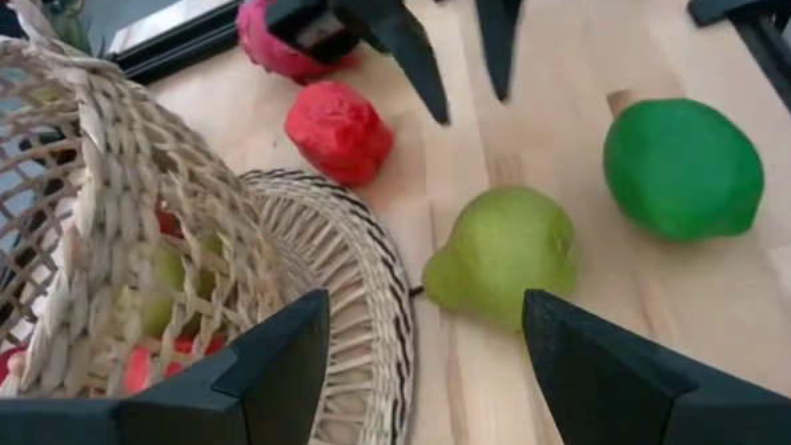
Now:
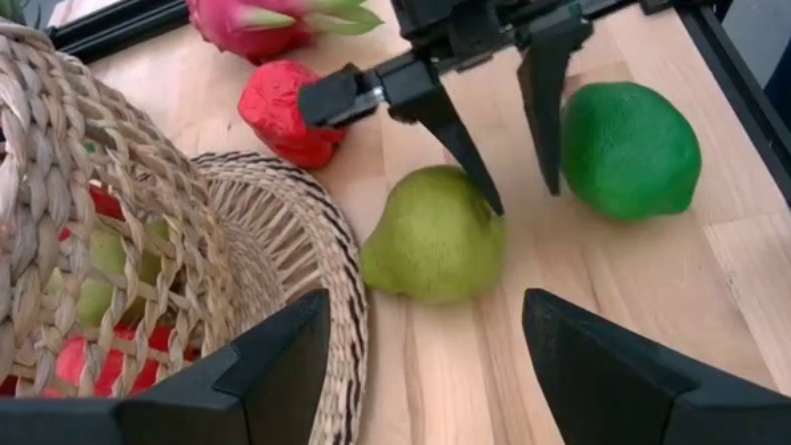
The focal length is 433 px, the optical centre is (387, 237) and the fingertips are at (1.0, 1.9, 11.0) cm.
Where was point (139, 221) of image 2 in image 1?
[197, 241]
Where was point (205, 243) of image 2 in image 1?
[254, 259]
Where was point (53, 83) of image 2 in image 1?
[124, 111]
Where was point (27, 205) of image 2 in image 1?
[102, 226]
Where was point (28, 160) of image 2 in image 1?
[104, 184]
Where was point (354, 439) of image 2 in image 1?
out of view
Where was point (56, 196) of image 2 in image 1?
[127, 217]
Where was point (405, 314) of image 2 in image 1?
[448, 334]
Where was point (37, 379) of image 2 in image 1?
[108, 389]
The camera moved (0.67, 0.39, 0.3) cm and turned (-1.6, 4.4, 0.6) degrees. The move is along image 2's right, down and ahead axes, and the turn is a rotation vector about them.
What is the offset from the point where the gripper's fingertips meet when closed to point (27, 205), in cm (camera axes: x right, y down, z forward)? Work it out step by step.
Match in image 1: (102, 226)
Lens distortion: small, but the point shifts too little to triangulate reliably
Estimated depth ~ 15.0 cm
Right of the camera ~ -12.7 cm
Down from the camera ~ -1.1 cm
Offset = (right, down, depth) - fingertips = (-12.7, -1.1, 15.0) - (1.0, 1.9, 11.0) = (-13.7, -3.0, 4.0) cm
Between the fingers? no
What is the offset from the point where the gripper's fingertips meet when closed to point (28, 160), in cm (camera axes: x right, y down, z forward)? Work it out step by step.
Match in image 1: (104, 184)
Lens distortion: small
Corrected for the turn = (104, 184) rotated by (1.6, -4.4, -0.6) degrees = (52, 172)
Parallax in x = 52 - 28 = 24 px
Pixels from centre = 52 - 387 = -335 px
Depth = (focal length * move right - pixels from centre * move ahead) / parallax = (433 * 0.67 - (-335) * 0.3) / 24 = (290.11 - (-100.5)) / 24 = 390.61 / 24 = 16.3 cm
Right of the camera ~ -13.7 cm
Down from the camera ~ -2.9 cm
Offset = (right, down, depth) - fingertips = (-13.7, -2.9, 16.3) - (1.0, 1.9, 11.0) = (-14.7, -4.8, 5.3) cm
Between the fingers? no
